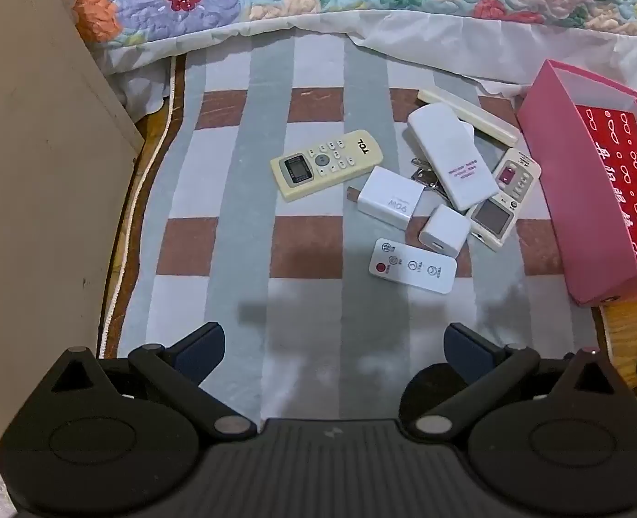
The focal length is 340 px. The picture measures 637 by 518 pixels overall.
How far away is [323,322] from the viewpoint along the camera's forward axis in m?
0.316

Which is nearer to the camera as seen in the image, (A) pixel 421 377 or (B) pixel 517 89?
(A) pixel 421 377

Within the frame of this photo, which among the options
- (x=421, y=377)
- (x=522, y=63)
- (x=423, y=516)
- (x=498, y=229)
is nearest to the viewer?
(x=423, y=516)

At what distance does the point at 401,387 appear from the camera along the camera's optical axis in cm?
28.9

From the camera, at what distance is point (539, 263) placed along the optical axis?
0.320 metres

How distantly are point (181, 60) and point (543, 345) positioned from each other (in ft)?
1.916

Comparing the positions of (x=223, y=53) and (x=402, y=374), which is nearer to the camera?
(x=402, y=374)

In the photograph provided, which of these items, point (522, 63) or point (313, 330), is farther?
point (522, 63)

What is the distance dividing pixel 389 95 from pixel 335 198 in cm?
17.9

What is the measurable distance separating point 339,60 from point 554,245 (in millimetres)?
373

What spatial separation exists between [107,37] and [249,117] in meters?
0.225

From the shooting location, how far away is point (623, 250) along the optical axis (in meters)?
0.215

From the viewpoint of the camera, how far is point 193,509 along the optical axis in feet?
0.130

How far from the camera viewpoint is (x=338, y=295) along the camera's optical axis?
325mm

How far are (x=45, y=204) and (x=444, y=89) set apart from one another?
50.3 cm

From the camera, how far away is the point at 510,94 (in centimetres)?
40.2

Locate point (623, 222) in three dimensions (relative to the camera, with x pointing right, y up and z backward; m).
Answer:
(0.271, 0.029, -0.214)

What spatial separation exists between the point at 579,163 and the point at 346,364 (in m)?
0.315

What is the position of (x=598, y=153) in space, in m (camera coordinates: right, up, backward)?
(0.272, 0.100, -0.240)

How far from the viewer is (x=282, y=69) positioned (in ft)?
1.409

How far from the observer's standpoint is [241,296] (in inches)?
13.00

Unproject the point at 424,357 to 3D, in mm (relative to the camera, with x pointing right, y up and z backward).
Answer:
(97, -92, -298)

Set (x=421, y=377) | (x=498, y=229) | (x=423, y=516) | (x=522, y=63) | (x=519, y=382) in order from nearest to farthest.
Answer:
(x=423, y=516)
(x=519, y=382)
(x=421, y=377)
(x=498, y=229)
(x=522, y=63)
